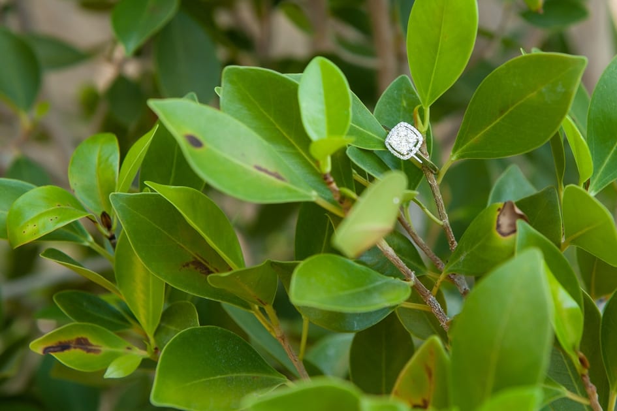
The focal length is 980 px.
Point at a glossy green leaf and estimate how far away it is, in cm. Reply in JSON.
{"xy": [230, 154], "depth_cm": 26.2}
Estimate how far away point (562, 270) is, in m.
0.287
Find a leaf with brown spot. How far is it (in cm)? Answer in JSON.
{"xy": [83, 346], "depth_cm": 34.3}
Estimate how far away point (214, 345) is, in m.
0.317
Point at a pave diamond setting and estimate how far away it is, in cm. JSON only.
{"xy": [404, 141], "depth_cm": 31.3}
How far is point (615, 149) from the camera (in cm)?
32.4
